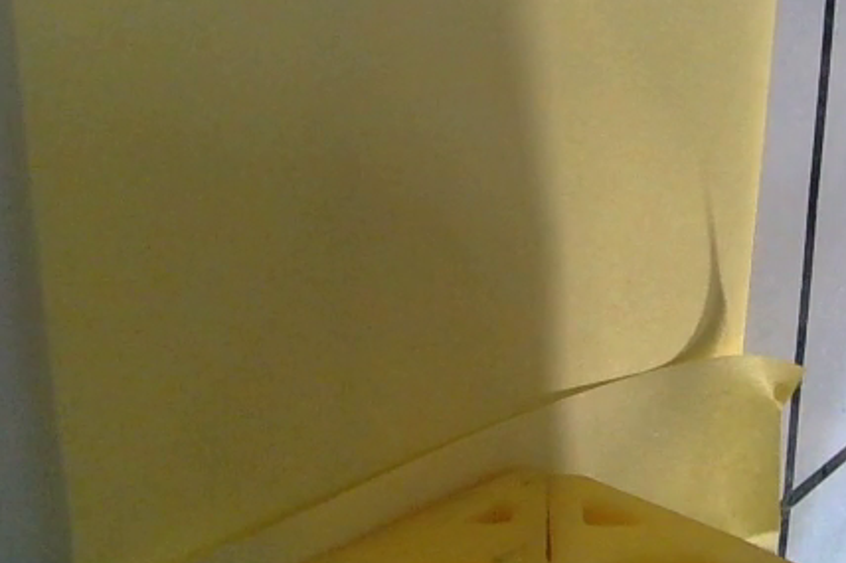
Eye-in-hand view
Gripper-to-yellow paper seen at x=396, y=36 alignment offset, please. Answer in a sentence.
Before approaching the yellow paper seen at x=396, y=36, the arm must first move 13 mm left and 56 mm up.
At what distance from the camera does the yellow paper seen at x=396, y=36 appear? Answer in a sentence.
The estimated depth of the yellow paper seen at x=396, y=36 from the camera is 72 mm.
